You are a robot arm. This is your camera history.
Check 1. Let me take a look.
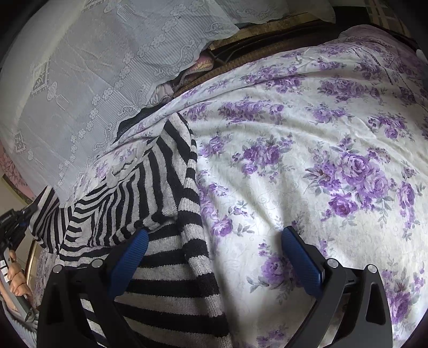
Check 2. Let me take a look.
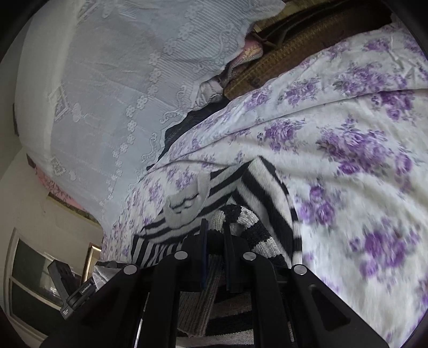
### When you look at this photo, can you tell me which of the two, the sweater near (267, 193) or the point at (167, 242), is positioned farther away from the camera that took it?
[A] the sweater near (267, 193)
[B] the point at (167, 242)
[B]

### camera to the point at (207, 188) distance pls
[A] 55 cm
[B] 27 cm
[B]

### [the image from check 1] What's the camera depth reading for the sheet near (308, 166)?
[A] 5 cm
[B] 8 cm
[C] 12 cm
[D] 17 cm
[C]

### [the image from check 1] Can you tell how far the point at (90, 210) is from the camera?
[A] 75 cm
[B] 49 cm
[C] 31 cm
[C]

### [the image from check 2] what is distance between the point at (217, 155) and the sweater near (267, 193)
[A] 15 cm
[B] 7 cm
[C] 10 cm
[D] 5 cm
[A]

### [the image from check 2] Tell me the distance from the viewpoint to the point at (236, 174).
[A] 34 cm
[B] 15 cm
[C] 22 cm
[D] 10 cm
[C]

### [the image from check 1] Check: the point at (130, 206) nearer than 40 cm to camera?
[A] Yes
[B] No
[A]

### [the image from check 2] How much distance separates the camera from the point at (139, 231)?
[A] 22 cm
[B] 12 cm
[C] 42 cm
[C]

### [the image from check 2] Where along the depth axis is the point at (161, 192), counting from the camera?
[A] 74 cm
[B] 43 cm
[B]

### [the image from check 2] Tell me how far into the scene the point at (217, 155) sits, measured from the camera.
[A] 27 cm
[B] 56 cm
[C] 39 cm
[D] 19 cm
[A]

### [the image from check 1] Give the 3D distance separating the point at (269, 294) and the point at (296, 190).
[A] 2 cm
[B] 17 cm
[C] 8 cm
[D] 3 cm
[C]

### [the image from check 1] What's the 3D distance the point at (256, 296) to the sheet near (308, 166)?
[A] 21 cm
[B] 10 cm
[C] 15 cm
[B]

